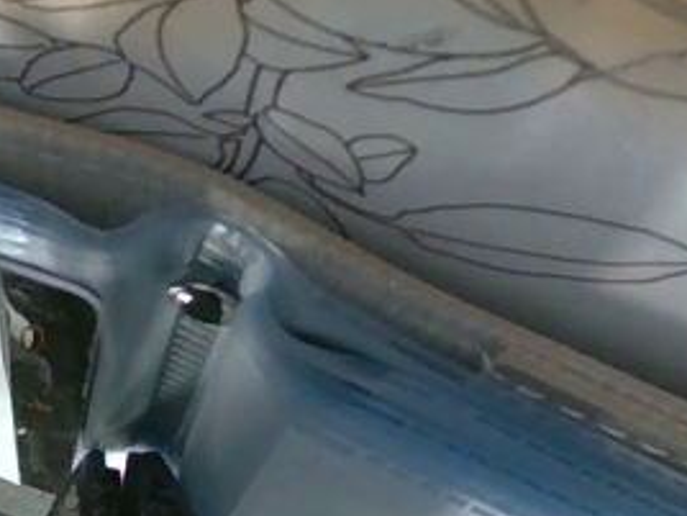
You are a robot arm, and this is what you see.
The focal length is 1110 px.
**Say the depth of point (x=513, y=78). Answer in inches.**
Roughly 2.6 inches from the viewpoint.

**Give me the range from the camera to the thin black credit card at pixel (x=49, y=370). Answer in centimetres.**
The depth is 10.3 centimetres.

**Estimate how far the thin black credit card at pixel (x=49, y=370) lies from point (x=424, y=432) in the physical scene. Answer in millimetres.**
My estimate is 39 millimetres.

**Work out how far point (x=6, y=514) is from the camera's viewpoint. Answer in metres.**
Maybe 0.214 metres.

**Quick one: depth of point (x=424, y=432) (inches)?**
The depth is 3.2 inches.

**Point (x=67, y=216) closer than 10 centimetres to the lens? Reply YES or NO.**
YES

